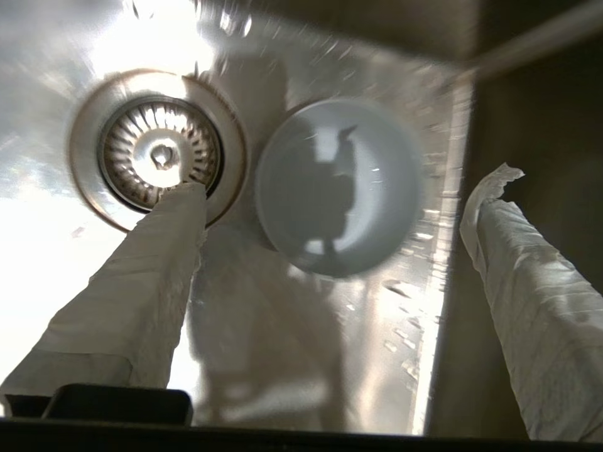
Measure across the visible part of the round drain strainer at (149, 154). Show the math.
Actual span ≈ 8.5 cm
Edge pixels: (101, 166), (218, 138)
Span in pixels = √((218 - 101)² + (166 - 138)²) = 120 px
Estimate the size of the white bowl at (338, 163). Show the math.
Actual span ≈ 14.3 cm
Edge pixels: (338, 99), (338, 276)
Span in pixels = 276 - 99 = 177 px
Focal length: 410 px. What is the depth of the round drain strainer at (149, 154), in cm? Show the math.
Depth = focal length × actual span / span in pixels = 410 × 8.5 / 120 = 29.0 cm
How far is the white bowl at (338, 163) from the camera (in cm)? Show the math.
Depth = focal length × actual span / span in pixels = 410 × 14.3 / 177 = 33.1 cm
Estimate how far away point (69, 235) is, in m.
0.284
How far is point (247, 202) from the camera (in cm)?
31.4
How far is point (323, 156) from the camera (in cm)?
32.6
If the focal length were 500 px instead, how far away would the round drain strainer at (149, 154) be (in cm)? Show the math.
Depth = focal length × actual span / span in pixels = 500 × 8.5 / 120 = 35.4 cm
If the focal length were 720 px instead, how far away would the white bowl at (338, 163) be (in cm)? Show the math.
Depth = focal length × actual span / span in pixels = 720 × 14.3 / 177 = 58.2 cm
